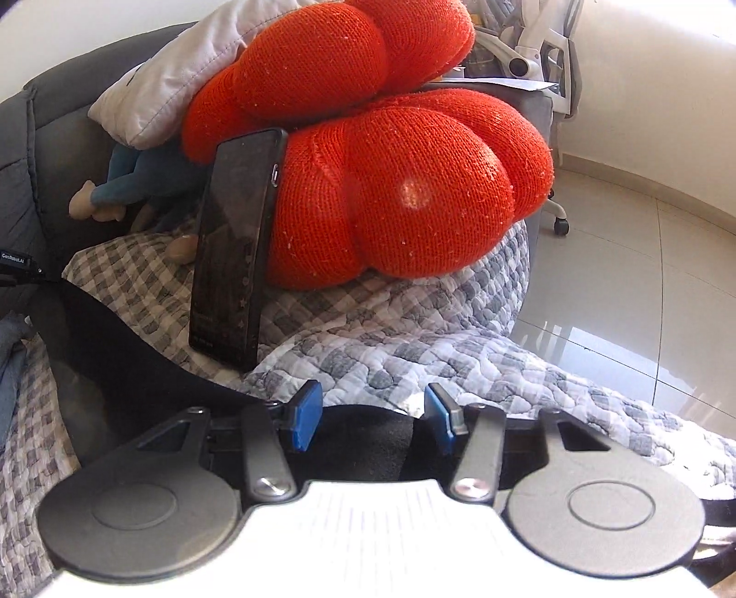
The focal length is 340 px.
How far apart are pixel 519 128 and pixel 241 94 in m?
0.228

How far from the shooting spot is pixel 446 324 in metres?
0.277

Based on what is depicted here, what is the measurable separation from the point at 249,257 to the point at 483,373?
15.8 cm

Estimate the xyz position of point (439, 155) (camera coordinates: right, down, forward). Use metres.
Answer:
(0.044, -0.095, 0.200)

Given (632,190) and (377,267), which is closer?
(377,267)

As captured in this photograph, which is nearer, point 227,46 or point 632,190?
point 227,46

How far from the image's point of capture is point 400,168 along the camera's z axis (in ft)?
0.652

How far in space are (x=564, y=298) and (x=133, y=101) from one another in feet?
3.121

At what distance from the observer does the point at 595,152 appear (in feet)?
4.533

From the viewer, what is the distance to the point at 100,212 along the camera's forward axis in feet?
1.239

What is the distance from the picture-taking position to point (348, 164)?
0.708 feet

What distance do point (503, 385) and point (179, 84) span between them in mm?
355

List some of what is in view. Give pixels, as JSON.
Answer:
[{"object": "dark garment", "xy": [152, 368]}]

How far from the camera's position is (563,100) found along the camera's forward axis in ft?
2.504

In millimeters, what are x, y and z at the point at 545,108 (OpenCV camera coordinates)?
(268, -303, 412)

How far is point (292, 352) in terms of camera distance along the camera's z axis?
20.1 cm

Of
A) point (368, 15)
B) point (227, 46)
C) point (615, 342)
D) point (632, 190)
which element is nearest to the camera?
point (368, 15)

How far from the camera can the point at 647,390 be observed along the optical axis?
541mm
